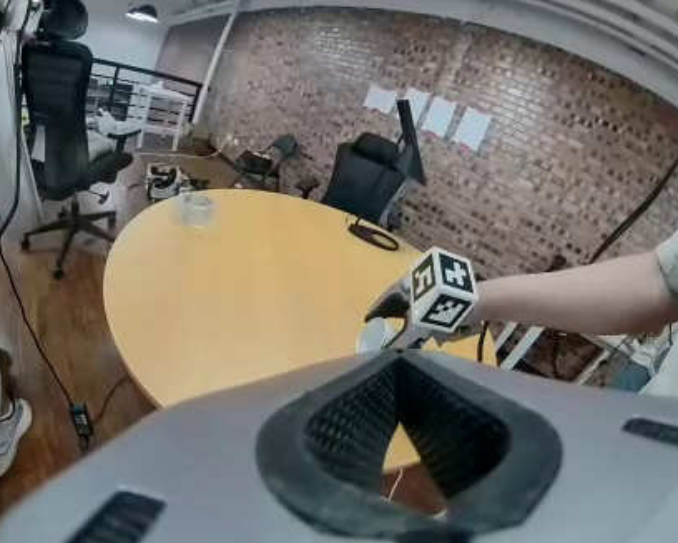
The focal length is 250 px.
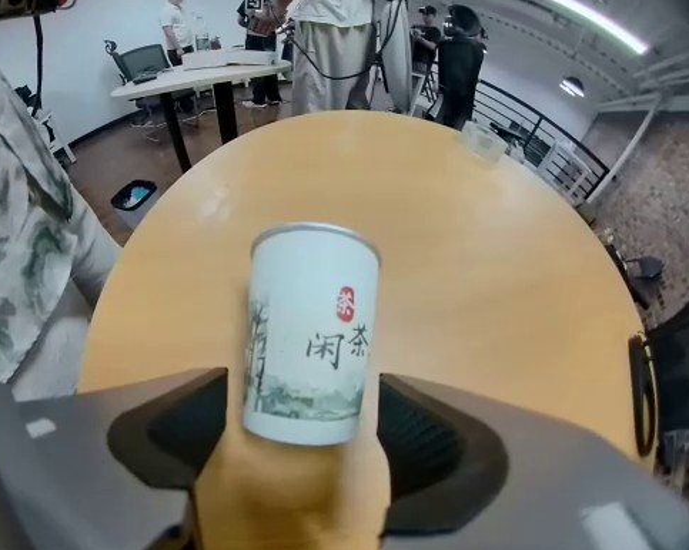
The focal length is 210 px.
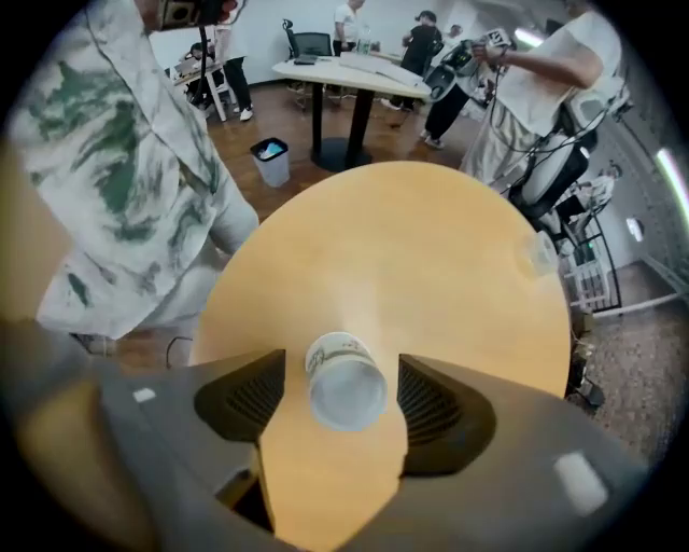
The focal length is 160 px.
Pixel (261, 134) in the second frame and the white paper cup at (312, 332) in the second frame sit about 32 cm from each other.
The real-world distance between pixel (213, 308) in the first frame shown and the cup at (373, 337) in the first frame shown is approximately 27 cm.
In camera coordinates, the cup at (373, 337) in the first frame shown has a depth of 43 cm.
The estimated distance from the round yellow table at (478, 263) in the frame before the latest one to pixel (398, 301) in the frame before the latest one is 11 cm.
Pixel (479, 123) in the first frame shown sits 144 cm from the camera.
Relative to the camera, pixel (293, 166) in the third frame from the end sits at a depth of 265 cm.
